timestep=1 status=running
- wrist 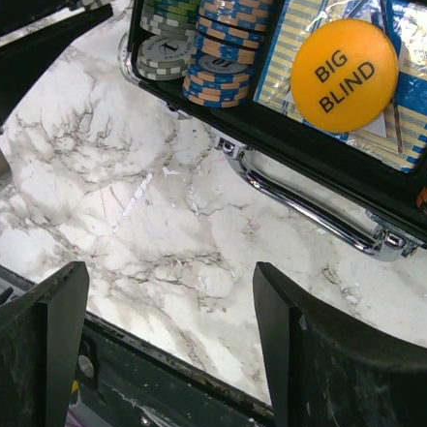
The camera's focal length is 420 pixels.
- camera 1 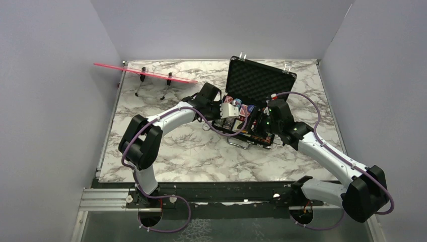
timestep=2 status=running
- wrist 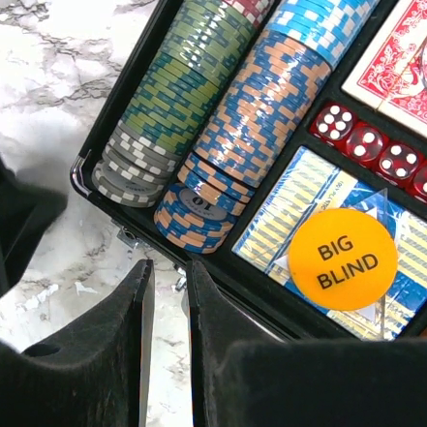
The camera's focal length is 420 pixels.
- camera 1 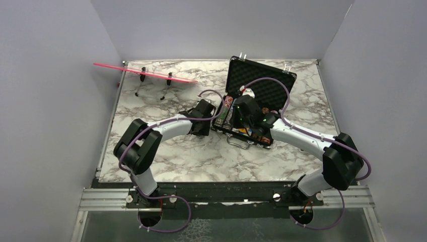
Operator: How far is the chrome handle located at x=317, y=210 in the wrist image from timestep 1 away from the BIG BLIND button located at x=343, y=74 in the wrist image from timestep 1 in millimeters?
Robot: 86mm
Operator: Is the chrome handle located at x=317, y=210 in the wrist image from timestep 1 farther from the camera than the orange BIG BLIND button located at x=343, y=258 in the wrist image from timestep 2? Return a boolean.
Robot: true
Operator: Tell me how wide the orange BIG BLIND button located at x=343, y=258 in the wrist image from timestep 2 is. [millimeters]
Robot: 48mm
